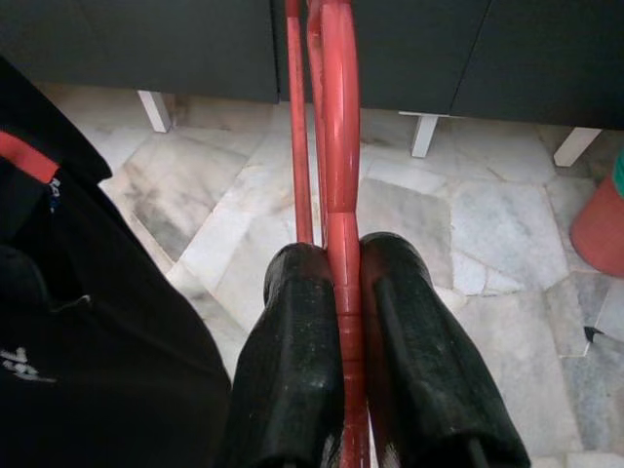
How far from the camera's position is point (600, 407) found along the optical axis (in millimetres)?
748

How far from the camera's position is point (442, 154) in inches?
42.28

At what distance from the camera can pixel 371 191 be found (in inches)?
39.88

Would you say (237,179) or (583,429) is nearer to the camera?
(583,429)

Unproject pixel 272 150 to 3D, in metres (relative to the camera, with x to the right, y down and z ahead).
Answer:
(-0.119, -0.228, 1.081)

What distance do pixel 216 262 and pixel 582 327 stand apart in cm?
80.8

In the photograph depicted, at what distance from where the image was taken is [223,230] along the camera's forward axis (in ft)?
3.117

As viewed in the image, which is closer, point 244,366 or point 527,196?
point 244,366

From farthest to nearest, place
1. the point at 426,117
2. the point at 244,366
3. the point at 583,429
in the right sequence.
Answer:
1. the point at 426,117
2. the point at 583,429
3. the point at 244,366

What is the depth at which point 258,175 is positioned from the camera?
1035 millimetres

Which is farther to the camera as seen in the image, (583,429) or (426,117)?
(426,117)

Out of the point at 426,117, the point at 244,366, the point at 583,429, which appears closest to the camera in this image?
the point at 244,366

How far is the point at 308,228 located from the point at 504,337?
0.812m

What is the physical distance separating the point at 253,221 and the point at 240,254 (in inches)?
3.70

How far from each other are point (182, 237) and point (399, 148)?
619 mm

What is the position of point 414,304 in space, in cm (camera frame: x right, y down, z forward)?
(1.7, 1.2, 6.6)

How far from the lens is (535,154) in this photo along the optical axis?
1.073 meters

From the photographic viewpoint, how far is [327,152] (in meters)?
0.092

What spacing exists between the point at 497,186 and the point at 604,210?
0.253m

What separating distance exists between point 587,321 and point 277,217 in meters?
0.725

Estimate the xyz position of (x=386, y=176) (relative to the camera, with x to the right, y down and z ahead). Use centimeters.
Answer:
(18.7, -14.9, 103.7)

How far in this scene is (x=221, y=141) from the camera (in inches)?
43.22

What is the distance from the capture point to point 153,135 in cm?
111.0
